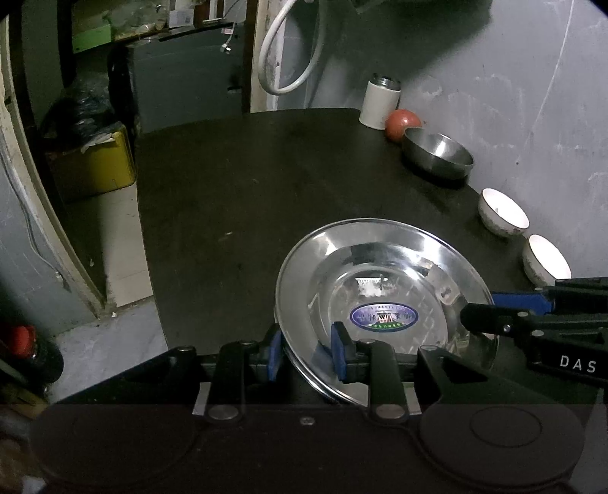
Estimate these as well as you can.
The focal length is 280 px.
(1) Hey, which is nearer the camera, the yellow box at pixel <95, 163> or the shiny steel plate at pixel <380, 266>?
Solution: Closer: the shiny steel plate
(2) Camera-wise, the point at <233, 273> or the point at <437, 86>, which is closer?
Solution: The nearer one is the point at <233, 273>.
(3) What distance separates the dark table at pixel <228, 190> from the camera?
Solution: Maybe 31.9 centimeters.
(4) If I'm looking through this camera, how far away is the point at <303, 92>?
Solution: It's 74.3 centimeters away.
